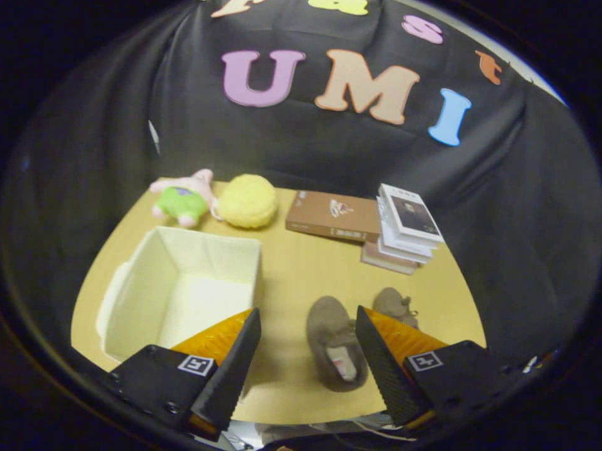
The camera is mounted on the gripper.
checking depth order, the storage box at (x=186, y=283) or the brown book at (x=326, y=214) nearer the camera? storage box
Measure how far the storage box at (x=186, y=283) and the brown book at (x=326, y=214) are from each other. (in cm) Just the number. 42.6
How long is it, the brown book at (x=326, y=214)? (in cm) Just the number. 26.7
